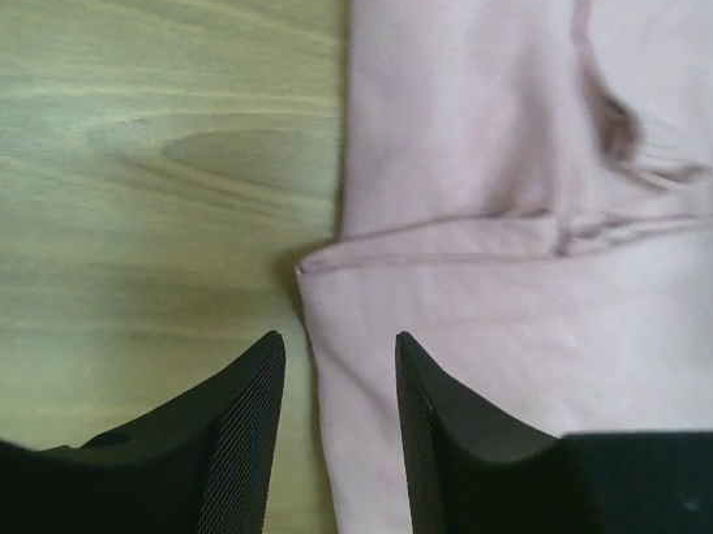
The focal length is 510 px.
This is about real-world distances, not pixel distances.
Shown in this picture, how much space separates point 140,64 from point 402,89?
91 millimetres

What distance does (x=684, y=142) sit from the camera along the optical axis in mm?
241

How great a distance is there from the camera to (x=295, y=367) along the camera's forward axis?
0.659 ft

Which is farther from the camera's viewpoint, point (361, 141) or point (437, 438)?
point (361, 141)

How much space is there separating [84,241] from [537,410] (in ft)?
0.676

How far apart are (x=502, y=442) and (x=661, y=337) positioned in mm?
235

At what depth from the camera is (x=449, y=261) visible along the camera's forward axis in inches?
8.33

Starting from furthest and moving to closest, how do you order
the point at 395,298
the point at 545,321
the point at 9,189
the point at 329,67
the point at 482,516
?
1. the point at 545,321
2. the point at 395,298
3. the point at 329,67
4. the point at 9,189
5. the point at 482,516

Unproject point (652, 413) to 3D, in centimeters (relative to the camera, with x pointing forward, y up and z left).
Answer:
(26.8, -7.8, -15.8)

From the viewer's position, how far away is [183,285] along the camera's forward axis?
18.2 centimetres

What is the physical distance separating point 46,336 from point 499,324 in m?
0.177

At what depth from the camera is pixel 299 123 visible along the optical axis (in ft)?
0.605

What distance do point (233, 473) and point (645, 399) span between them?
9.89 inches

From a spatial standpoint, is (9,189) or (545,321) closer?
(9,189)

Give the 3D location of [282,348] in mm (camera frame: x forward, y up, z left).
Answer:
(134, -22, 20)

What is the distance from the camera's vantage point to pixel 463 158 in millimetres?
204

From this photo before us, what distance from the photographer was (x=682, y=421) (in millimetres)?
277

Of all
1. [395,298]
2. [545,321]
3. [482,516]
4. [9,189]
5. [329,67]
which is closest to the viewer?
[482,516]

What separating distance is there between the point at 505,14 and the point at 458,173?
6.4cm

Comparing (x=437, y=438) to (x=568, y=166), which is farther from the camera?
(x=568, y=166)

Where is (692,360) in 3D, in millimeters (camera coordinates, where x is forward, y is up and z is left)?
(271, -50, -181)

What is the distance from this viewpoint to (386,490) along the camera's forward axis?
0.225 metres

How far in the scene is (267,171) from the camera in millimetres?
184
